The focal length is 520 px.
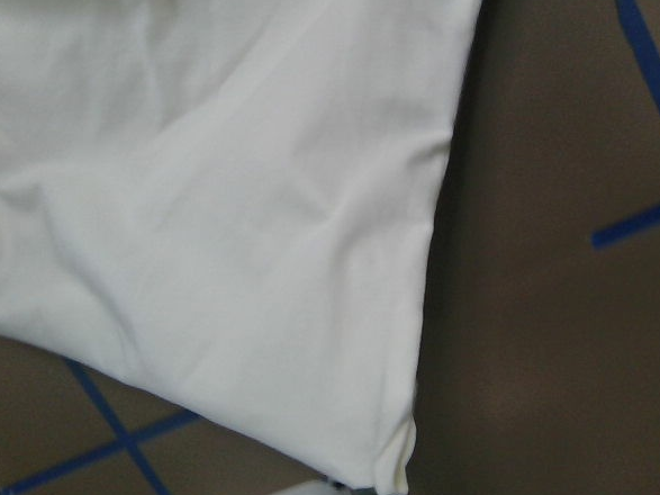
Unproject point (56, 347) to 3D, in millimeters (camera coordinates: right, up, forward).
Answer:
(-180, -66, 346)

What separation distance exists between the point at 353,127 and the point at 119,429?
262 mm

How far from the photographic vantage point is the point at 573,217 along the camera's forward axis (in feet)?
0.892

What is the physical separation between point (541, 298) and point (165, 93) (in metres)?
0.238

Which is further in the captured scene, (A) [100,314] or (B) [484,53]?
(A) [100,314]

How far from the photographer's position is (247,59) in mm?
279

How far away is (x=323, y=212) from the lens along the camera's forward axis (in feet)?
0.954

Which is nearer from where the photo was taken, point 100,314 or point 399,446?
point 399,446

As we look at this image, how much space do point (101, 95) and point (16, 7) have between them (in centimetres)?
6.9

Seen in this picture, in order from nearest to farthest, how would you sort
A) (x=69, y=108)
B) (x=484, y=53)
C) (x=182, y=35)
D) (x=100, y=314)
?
(x=484, y=53)
(x=182, y=35)
(x=69, y=108)
(x=100, y=314)

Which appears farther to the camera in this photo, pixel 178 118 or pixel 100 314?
pixel 100 314

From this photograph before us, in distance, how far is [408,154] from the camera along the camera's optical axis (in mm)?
276

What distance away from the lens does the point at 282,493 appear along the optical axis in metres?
0.350

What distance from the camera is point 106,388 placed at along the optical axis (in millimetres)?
358

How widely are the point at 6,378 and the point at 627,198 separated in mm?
414

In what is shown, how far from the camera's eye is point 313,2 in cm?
26.6

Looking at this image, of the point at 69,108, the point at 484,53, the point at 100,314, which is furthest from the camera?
the point at 100,314

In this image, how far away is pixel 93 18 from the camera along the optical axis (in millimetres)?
287

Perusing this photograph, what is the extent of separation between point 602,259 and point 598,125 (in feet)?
0.231

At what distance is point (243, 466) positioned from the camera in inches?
13.85

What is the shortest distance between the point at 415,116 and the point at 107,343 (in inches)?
9.32

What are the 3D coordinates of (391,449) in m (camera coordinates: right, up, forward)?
(0.034, -0.111, 0.287)

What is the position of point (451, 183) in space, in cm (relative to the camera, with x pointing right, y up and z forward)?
(6.5, 3.4, 27.9)
